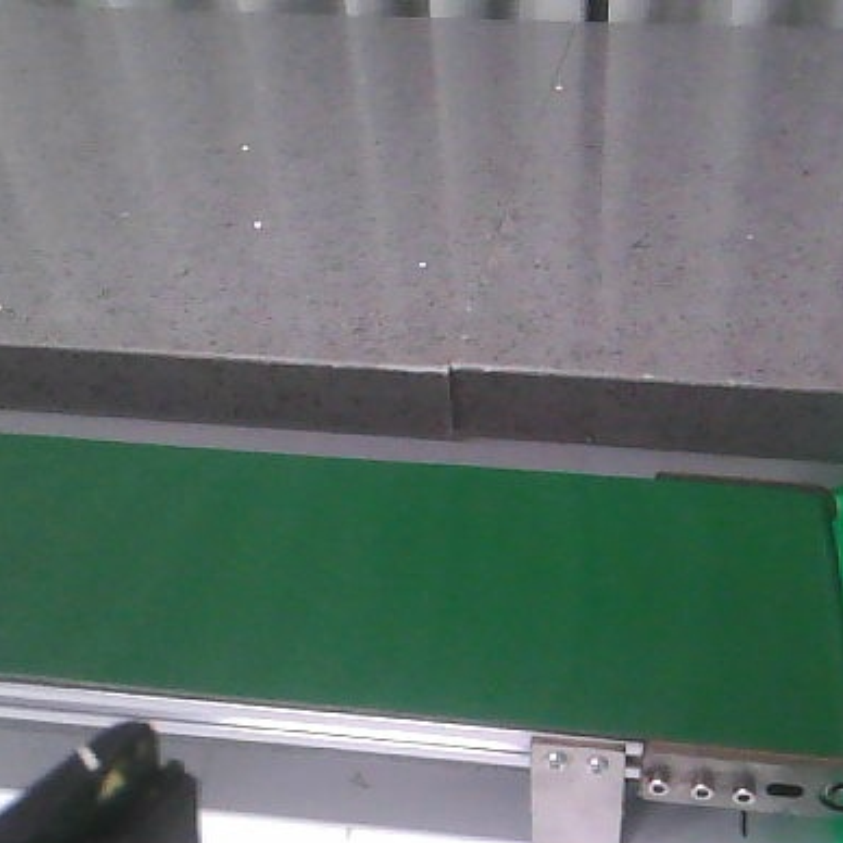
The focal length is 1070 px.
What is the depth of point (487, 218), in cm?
66.8
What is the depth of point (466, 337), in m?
0.547
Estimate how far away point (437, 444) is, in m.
0.549
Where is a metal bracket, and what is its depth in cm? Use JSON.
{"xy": [574, 772], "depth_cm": 38.1}
